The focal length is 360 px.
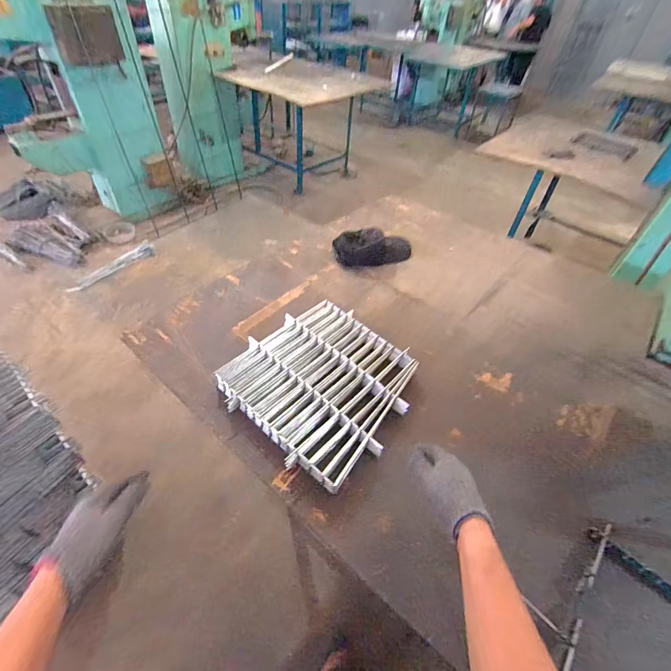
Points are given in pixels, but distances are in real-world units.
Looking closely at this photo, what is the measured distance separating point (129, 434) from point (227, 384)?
1207 mm

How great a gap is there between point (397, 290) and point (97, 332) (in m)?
1.773

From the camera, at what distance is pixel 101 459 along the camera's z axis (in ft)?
5.058

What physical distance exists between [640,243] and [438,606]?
1.881 m

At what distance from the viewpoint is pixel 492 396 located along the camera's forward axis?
827mm

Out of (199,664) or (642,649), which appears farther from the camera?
(199,664)

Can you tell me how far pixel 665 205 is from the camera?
1.633 m

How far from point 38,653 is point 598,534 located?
78.4cm

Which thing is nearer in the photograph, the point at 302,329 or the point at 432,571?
the point at 432,571

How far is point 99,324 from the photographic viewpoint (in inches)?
80.24

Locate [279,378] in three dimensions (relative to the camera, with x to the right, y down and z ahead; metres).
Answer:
(-0.121, 0.093, 0.780)

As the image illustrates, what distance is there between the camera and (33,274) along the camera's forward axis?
7.444ft

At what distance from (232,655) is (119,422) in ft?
3.359

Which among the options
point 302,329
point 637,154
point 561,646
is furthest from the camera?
point 637,154

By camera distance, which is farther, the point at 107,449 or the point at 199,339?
the point at 107,449

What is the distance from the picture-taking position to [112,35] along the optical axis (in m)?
1.983

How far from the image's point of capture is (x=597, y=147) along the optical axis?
220.6 centimetres

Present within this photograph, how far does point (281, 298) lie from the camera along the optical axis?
1.016m

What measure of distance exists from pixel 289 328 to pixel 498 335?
0.574 metres

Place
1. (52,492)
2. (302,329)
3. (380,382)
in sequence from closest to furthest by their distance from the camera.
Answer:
(380,382) → (302,329) → (52,492)

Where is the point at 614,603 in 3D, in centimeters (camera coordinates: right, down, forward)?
(44.2, 42.4, 56.7)

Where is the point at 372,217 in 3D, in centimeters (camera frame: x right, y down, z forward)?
(14.1, -45.3, 136.9)

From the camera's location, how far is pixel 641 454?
734 millimetres
